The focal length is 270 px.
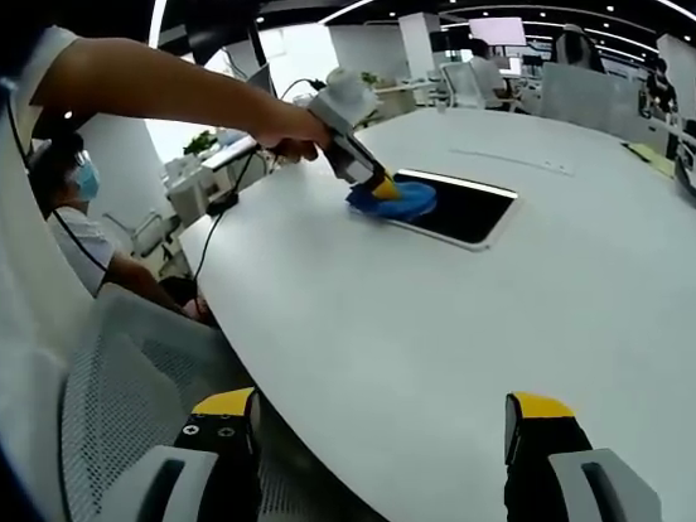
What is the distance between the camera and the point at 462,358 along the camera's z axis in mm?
185

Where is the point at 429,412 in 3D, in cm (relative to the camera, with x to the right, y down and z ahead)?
(5.6, 10.8, 16.0)

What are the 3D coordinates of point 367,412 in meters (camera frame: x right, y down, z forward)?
(0.013, 0.113, 0.174)

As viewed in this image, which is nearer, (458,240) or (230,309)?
(458,240)

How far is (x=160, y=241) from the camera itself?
1958mm

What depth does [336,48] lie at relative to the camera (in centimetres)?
363.0

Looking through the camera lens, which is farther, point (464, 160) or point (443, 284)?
point (464, 160)

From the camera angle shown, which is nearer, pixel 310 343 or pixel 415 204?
pixel 310 343

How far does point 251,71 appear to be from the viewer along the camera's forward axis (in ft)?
2.586

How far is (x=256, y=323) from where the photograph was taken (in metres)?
0.282

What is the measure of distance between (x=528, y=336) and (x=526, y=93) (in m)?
3.123

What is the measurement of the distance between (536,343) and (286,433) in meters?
0.218

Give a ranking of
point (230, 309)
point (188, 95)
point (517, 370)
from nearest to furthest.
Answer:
point (517, 370) → point (188, 95) → point (230, 309)

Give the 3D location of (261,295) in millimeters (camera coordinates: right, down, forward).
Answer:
(-108, 42, 318)

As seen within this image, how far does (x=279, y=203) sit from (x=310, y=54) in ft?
15.179

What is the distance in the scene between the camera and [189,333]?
261mm

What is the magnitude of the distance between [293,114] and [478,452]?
1.213 ft

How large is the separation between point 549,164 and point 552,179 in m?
0.081

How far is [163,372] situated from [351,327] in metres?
0.201

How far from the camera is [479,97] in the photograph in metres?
1.807

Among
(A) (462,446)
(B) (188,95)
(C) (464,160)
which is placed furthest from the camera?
(C) (464,160)

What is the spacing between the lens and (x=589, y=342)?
0.147 meters

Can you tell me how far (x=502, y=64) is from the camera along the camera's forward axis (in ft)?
7.425
